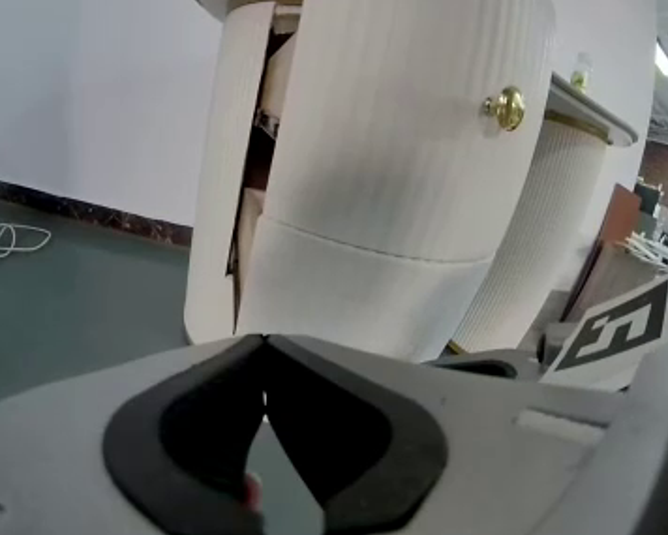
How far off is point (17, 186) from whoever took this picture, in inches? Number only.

26.0

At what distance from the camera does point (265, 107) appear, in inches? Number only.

13.2

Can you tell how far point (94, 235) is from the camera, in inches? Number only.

30.5

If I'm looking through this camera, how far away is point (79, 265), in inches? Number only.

25.2

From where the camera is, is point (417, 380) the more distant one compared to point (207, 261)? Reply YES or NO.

NO

